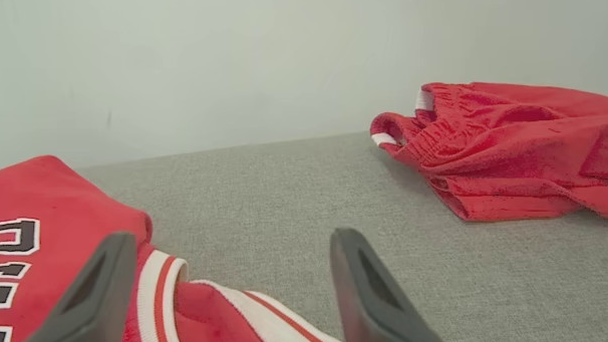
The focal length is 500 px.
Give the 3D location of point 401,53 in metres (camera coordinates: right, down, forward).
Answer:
(0.111, -0.133, 0.588)

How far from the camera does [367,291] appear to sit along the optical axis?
0.09 m

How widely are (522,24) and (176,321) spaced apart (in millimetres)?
550

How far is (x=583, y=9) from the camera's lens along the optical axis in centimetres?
59.5

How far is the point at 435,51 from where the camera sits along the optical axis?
59.2 cm

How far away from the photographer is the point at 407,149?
320 millimetres

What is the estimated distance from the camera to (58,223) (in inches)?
8.49

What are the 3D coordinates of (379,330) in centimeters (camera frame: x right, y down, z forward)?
(1.3, 2.7, 8.0)

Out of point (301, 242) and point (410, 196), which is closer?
point (301, 242)

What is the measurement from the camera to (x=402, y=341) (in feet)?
0.26

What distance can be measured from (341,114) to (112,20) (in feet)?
0.92

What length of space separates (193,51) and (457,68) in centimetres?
30.6

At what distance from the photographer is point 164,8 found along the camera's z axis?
53.3 cm

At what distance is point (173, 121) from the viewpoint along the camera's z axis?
22.84 inches

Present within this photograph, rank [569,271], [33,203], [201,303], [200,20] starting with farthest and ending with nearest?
[200,20] > [569,271] > [33,203] > [201,303]

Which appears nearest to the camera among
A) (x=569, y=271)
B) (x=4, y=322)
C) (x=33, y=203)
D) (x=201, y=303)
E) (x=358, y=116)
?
(x=4, y=322)

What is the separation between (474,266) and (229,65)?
1.283 feet

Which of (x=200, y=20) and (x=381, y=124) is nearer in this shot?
(x=381, y=124)

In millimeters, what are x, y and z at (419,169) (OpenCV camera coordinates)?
(74, 0, 323)

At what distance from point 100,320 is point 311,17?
0.52 metres

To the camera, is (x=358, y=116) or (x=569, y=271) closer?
(x=569, y=271)

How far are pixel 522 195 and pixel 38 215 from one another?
26.8 centimetres

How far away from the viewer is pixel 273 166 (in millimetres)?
391
